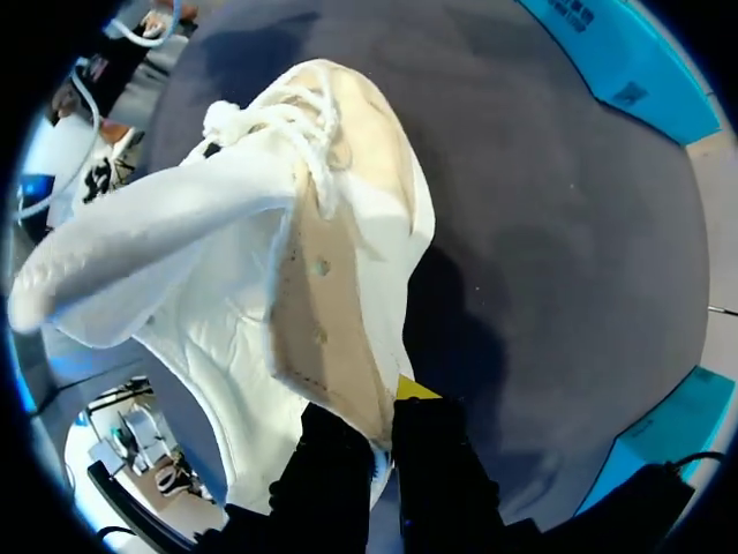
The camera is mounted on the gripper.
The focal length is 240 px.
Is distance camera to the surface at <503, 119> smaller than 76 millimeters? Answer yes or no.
no
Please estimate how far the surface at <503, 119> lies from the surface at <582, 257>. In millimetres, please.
131
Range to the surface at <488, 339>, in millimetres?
162
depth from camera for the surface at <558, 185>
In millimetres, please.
147
